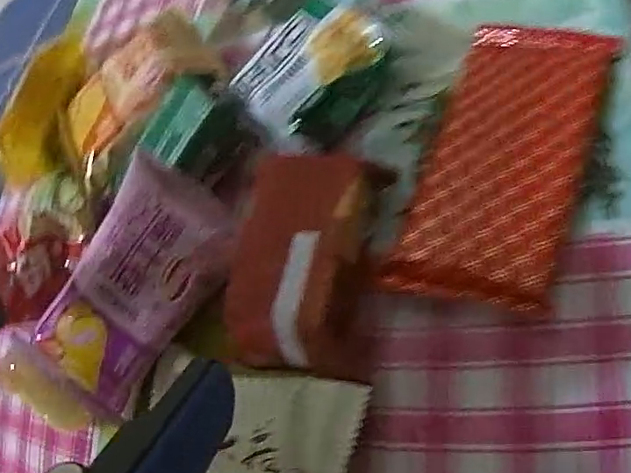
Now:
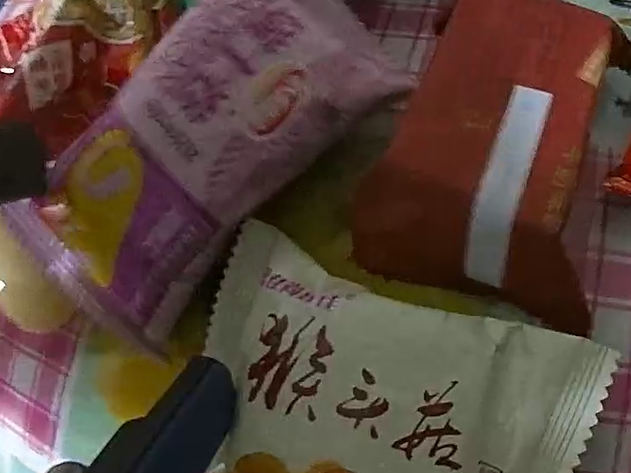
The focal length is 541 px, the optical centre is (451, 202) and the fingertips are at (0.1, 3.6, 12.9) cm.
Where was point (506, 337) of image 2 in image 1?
[301, 388]
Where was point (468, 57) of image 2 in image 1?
[266, 221]
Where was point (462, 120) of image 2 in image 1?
[264, 267]
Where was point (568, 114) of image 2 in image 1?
[326, 245]
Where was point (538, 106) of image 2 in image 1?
[309, 244]
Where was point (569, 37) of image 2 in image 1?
[329, 186]
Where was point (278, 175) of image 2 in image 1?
[183, 319]
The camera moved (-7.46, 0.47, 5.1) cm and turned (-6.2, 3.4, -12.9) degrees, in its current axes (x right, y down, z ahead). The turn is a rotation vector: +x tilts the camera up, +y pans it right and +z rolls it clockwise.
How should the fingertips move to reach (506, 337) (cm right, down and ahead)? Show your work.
In image 1: (301, 388)
Lens distortion: too large to triangulate
Depth ≈ 10.2 cm
Right of the camera = (x - centre x) * depth / focal length = (506 - 451) * 10.2 / 541 = 1.0 cm
Down from the camera = (y - centre y) * depth / focal length = (337 - 202) * 10.2 / 541 = 2.5 cm
Offset = (right, down, depth) - fingertips = (1.0, 2.5, 10.2) - (0.1, 3.6, 12.9) = (0.9, -1.1, -2.7) cm
If I closed now, would that point be between the fingertips? maybe
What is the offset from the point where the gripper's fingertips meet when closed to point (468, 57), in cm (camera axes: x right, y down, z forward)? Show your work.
In image 1: (266, 221)
Lens distortion: small
Without the rotation = (266, 221) rotated by (6.2, -3.4, 12.9) degrees = (235, 116)
Shift in x = 235 - 468 = -233 px
Pixels from centre = 235 - 451 = -216 px
Depth = (focal length * move right - pixels from centre * move ahead) / shift = (541 * (-7.46) - (-216) * 5.1) / (-233) = (-4035.86 - (-1101.6)) / (-233) = -2934.26 / (-233) = 12.6 cm
Right of the camera = (x - centre x) * depth / focal length = (468 - 451) * 12.6 / 541 = 0.4 cm
Down from the camera = (y - centre y) * depth / focal length = (57 - 202) * 12.6 / 541 = -3.4 cm
Offset = (right, down, depth) - fingertips = (0.4, -3.4, 12.6) - (0.1, 3.6, 12.9) = (0.3, -7.0, -0.3) cm
If I closed now, would that point be between the fingertips? no
